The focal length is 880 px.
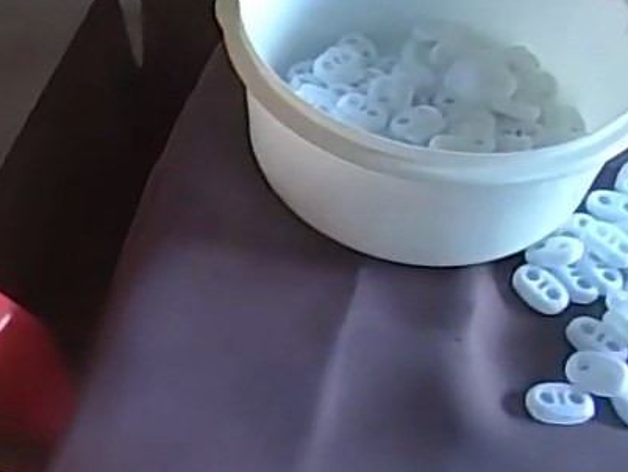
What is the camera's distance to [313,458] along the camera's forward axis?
297mm

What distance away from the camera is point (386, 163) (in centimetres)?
29.0

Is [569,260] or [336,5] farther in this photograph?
[336,5]

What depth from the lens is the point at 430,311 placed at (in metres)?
0.333

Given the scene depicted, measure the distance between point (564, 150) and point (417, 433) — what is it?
107mm

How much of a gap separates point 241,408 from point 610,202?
0.177 metres

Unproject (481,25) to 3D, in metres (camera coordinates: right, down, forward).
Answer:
(0.079, -0.100, 0.421)

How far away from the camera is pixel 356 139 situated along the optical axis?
29.1 centimetres

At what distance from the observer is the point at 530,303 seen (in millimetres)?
343

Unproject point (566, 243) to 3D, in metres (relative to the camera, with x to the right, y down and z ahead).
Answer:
(0.098, 0.003, 0.350)

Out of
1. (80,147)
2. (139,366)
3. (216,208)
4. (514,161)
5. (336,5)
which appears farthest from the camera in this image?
(80,147)

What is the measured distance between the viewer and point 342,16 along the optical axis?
417 millimetres

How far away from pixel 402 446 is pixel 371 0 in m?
0.213

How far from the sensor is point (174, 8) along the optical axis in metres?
0.793

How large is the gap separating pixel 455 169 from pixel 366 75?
0.119m

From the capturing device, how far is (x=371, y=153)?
290 millimetres

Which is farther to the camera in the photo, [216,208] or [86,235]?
[86,235]

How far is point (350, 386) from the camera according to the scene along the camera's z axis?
12.33 inches

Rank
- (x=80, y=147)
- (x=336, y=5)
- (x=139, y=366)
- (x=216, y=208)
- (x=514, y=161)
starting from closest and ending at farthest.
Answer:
1. (x=514, y=161)
2. (x=139, y=366)
3. (x=216, y=208)
4. (x=336, y=5)
5. (x=80, y=147)

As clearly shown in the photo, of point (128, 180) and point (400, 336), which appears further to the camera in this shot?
point (128, 180)

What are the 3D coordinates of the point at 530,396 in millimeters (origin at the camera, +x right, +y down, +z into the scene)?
(75, 56, 316)

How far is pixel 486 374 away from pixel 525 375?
14 millimetres

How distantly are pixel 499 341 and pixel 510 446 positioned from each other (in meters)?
0.040
